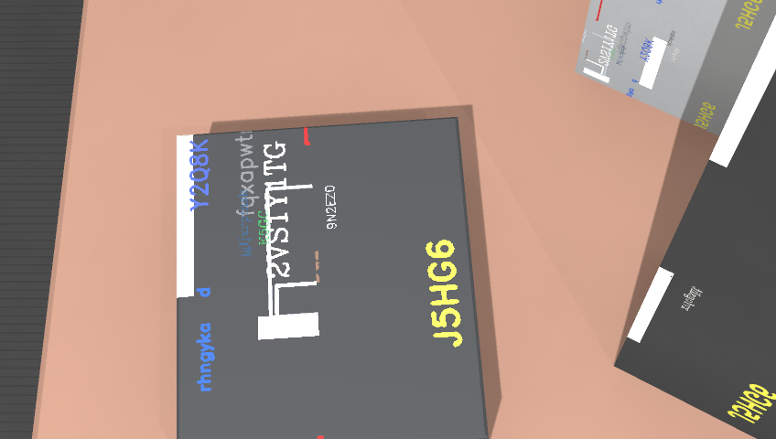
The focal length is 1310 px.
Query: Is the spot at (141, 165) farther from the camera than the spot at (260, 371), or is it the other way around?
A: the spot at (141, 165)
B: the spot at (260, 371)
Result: A
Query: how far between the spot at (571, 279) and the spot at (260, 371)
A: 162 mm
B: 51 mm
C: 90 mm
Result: C
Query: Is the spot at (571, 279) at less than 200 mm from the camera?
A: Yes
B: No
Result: B
